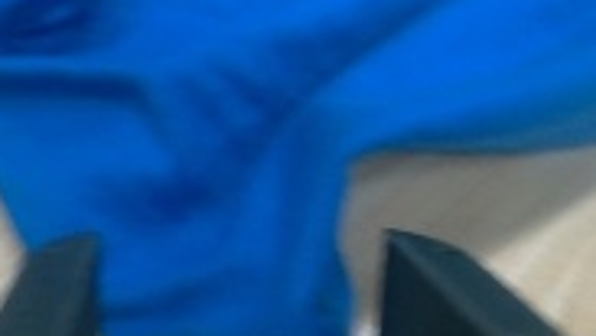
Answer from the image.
[request] Compared with pixel (418, 135), is pixel (591, 216) farther from the camera? (Y/N)
[reply] Y
[request] Depth difference? pixel (92, 60) vs. pixel (307, 311). [cm]
[reply] Pixel (92, 60) is 4.7 cm farther back.
[request] How far into the scene is pixel (473, 89), counting from the camera in cm?
[reply] Roughly 15.4 cm.
